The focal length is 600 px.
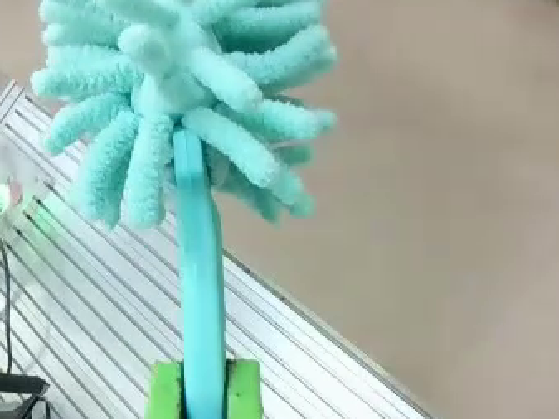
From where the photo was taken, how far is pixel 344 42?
0.628 meters

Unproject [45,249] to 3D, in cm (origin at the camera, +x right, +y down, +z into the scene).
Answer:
(-35.2, 5.8, 85.9)

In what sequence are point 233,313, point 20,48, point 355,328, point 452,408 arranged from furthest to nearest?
point 20,48
point 233,313
point 355,328
point 452,408

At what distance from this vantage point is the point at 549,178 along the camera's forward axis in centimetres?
51.8

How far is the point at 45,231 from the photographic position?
86.8cm

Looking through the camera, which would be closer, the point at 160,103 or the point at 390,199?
the point at 160,103

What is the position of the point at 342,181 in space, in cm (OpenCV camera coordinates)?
(6.2, -2.8, 58.4)

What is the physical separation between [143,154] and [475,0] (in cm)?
56.5

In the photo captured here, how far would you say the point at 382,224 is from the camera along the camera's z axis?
0.559m

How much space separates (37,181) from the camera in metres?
0.903

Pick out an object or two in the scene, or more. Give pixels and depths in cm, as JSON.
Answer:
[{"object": "duster", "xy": [184, 14], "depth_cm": 11.9}]

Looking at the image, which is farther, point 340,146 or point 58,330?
point 58,330

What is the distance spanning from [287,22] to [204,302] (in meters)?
0.063

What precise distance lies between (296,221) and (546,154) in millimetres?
251

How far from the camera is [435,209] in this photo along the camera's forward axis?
54.6cm

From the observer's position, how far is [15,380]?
620 mm

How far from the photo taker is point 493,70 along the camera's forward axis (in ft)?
1.852

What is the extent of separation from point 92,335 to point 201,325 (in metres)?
0.721
